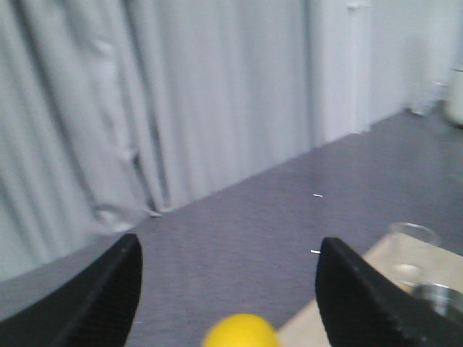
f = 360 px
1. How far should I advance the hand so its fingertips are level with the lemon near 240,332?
13.9 cm
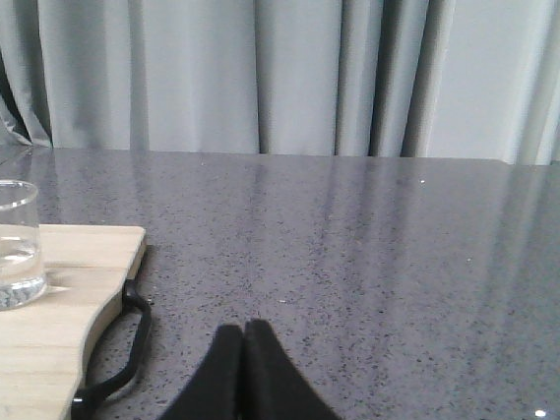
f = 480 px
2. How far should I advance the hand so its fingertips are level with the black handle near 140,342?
11.6 cm
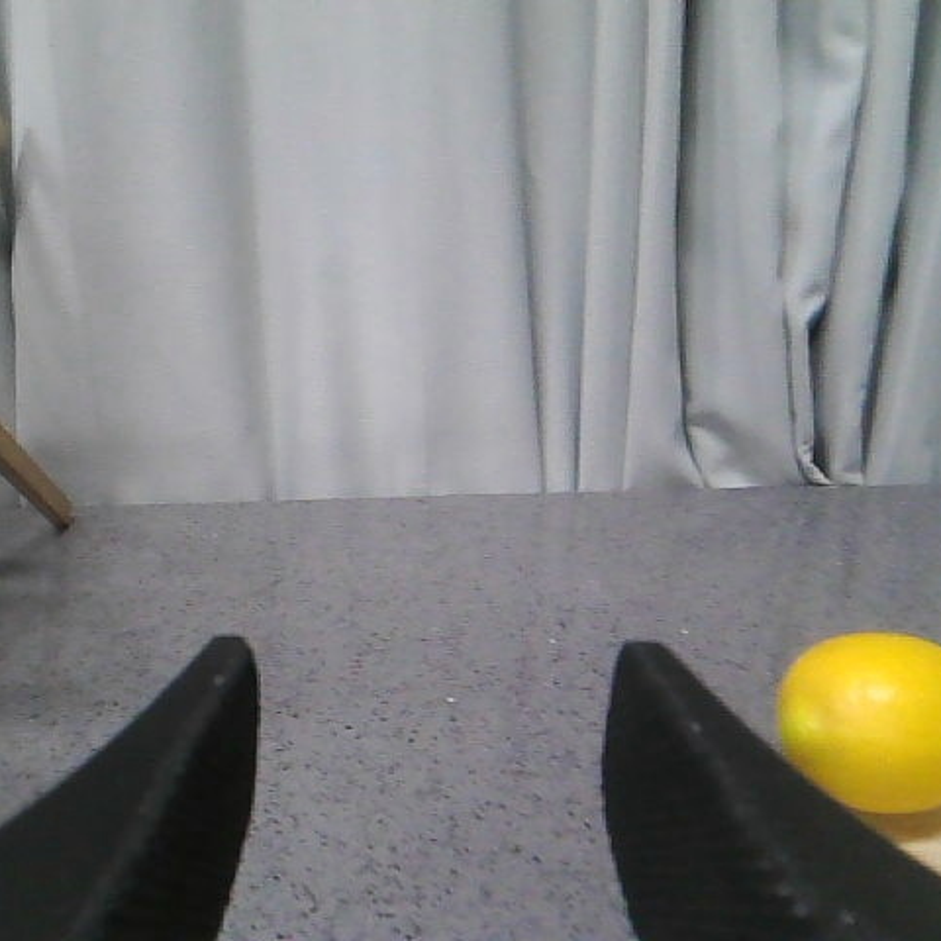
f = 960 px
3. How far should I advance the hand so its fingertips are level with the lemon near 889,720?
17.8 cm
